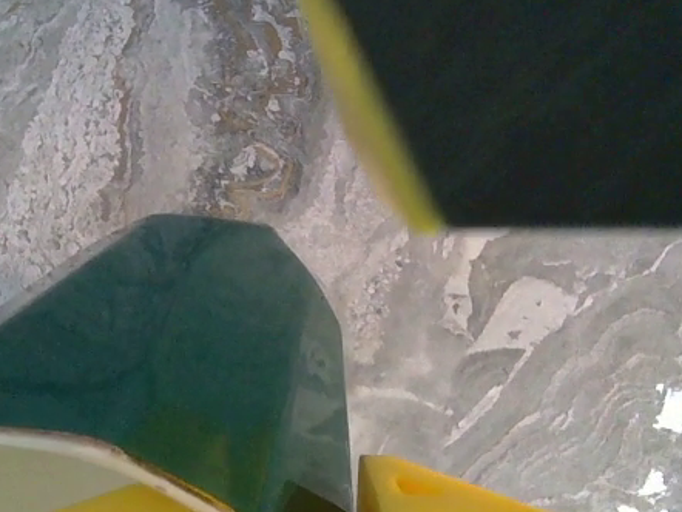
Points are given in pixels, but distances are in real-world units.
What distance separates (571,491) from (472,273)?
0.237ft

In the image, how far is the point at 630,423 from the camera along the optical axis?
7.61 inches

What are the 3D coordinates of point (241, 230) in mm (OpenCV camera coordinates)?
(-33, -8, 199)

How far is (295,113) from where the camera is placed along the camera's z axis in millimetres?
212

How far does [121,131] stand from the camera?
0.21 meters

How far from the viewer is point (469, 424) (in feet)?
0.62

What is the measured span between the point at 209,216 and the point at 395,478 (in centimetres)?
13.9

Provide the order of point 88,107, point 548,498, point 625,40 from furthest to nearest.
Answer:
1. point 88,107
2. point 548,498
3. point 625,40

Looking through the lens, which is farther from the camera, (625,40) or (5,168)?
(5,168)

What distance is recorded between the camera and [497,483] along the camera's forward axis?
0.19m

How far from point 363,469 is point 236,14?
18.5cm

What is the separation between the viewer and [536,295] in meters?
0.20

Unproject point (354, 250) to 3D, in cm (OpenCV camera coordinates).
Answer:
(0.4, -0.2, 20.2)

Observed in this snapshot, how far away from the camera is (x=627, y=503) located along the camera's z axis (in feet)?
0.62

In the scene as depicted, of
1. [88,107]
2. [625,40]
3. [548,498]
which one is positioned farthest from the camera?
[88,107]

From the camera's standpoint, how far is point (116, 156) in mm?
205

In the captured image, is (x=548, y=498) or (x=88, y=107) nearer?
(x=548, y=498)

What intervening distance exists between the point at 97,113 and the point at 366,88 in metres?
0.17

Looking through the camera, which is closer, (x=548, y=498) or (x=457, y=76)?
(x=457, y=76)

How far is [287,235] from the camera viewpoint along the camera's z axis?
201 mm

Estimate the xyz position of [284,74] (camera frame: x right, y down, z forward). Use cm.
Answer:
(-2.0, -6.4, 21.5)

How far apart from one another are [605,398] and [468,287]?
2.13 inches

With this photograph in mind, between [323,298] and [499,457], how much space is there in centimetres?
7.3
